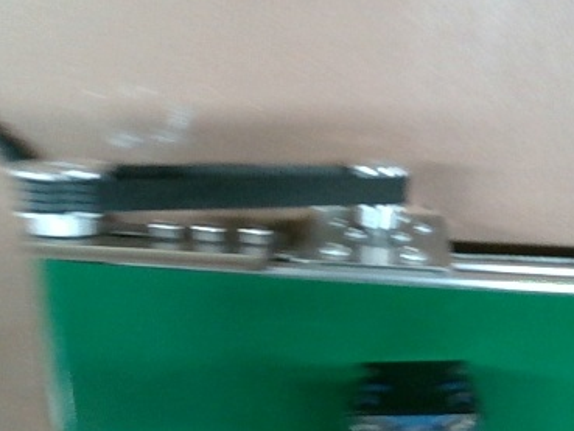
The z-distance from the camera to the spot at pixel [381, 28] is 8.9 inches.
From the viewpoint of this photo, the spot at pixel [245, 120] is 9.7 inches away.
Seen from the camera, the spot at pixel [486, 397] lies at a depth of 7.2 inches.
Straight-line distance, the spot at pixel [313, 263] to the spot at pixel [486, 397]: 2.7 inches.
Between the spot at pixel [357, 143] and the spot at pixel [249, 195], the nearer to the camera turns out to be the spot at pixel [249, 195].
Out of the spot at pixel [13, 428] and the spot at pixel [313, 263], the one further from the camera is the spot at pixel [13, 428].
